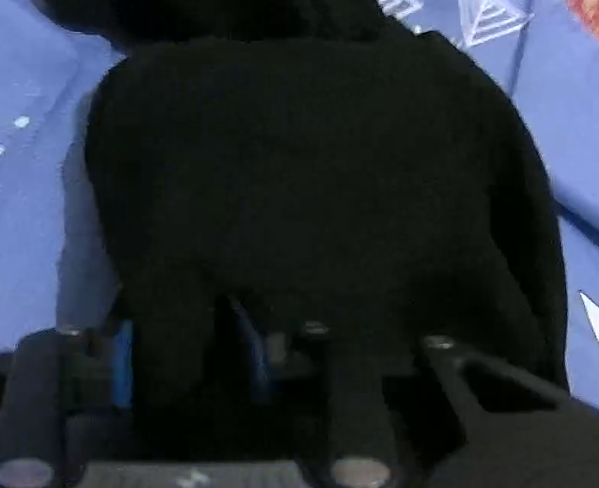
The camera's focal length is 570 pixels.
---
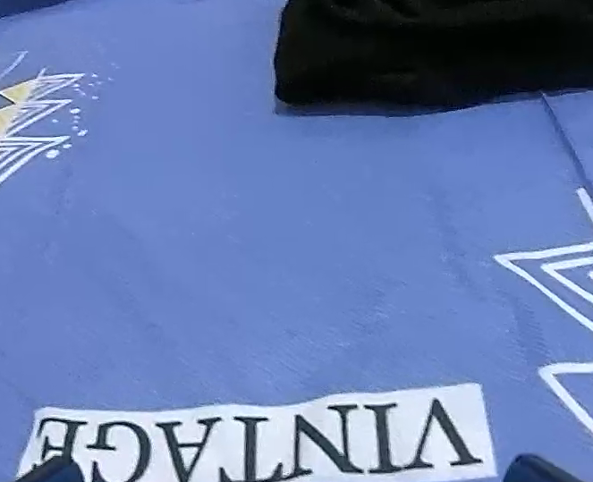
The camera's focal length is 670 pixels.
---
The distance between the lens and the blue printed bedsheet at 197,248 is 28.4 centimeters.
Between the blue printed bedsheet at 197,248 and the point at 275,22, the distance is 21.9 centimeters.
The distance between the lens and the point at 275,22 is 43.9 centimeters.
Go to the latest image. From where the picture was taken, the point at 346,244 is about 27.3 centimeters away.
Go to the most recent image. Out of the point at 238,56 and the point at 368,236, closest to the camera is the point at 368,236.
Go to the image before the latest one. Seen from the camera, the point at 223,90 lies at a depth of 16.1 centimeters.
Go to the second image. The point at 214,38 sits 43.4 centimeters from the camera.
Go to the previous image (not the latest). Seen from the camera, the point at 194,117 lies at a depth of 15.7 centimeters.
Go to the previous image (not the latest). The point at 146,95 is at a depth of 15.7 centimeters.
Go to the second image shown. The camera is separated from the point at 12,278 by 28.3 centimeters.
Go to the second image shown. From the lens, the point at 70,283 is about 27.7 centimeters away.
